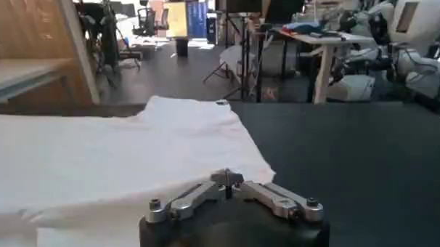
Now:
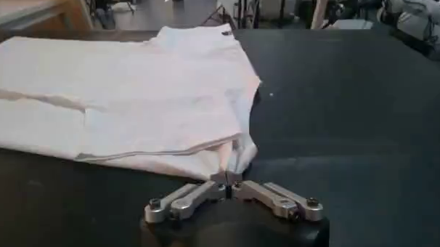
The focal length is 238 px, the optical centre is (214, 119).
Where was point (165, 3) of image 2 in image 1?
[171, 59]
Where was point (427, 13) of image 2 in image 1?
[438, 74]
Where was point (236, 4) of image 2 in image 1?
[239, 62]
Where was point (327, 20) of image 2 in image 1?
[331, 78]
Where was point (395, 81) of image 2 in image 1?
out of view
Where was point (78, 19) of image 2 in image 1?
[79, 82]
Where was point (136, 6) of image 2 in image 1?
[142, 62]
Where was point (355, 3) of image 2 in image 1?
[362, 64]
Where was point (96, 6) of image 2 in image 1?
[105, 62]
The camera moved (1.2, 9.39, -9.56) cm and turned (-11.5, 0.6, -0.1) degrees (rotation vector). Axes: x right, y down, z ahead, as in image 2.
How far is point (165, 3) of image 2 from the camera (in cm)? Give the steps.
In image 1: (171, 59)
Lens distortion: small
With the camera's turn undone = (171, 59) rotated by (11.5, -0.6, 0.1) degrees = (165, 4)
Parallax in y = 4 − 3 = 1 px, too small to triangulate
Depth ≈ 462.9 cm
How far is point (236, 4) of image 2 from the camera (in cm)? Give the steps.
In image 1: (239, 62)
Lens distortion: small
With the camera's turn undone = (239, 62) rotated by (11.5, -0.6, 0.1) degrees = (238, 8)
Parallax in y = 8 − 4 = 4 px, too small to triangulate
Depth ≈ 306.2 cm
